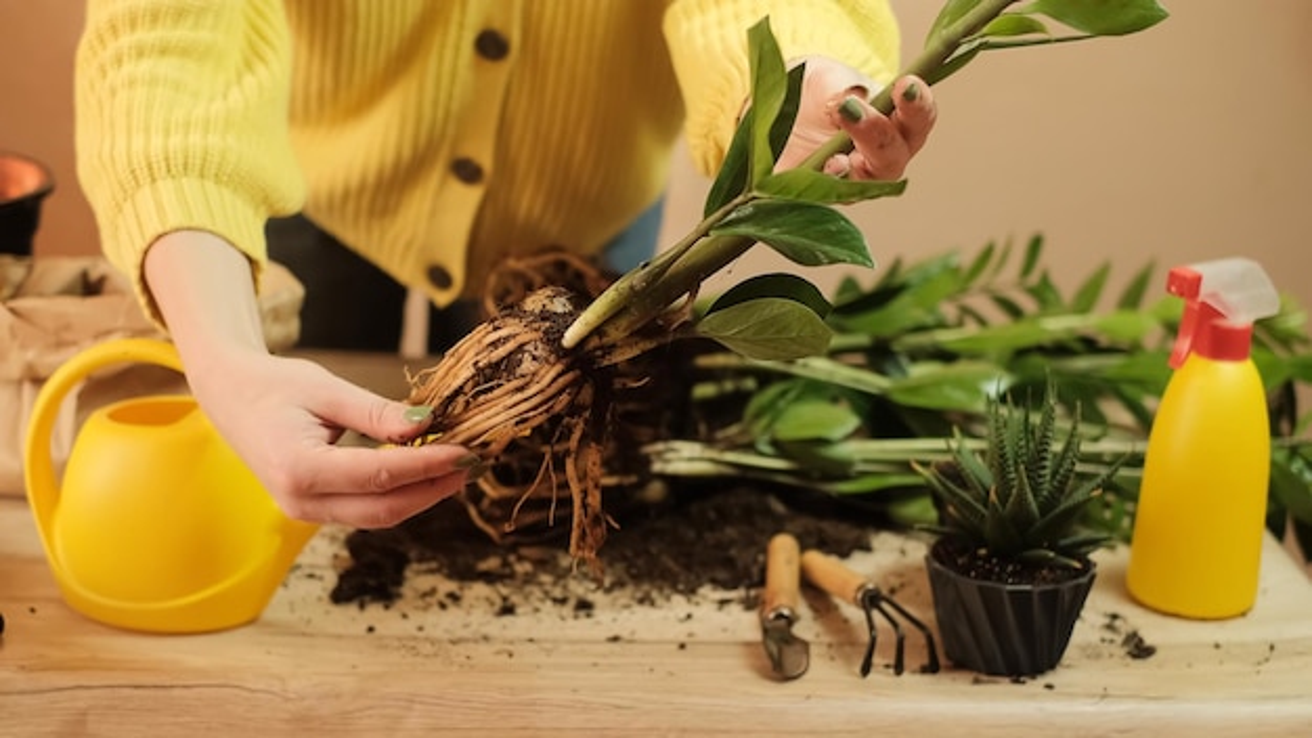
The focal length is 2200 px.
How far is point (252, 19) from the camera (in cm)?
129.9
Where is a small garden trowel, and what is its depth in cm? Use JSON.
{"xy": [782, 609], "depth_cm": 128.6}
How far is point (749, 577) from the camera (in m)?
1.365
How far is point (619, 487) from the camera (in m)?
1.409
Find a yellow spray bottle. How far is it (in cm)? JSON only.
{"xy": [1206, 451], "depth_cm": 131.6}
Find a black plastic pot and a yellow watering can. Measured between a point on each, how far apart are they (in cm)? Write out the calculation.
Black plastic pot: at (1004, 619), depth ≈ 124.1 cm
Yellow watering can: at (154, 508), depth ≈ 125.5 cm
Gap in the image plane ≈ 48.7 cm
Depth gap = 125.5 - 124.1 = 1.4 cm
Total distance = sqrt(gap in the image plane^2 + depth gap^2) = sqrt(48.7^2 + 1.4^2) = 48.7 cm
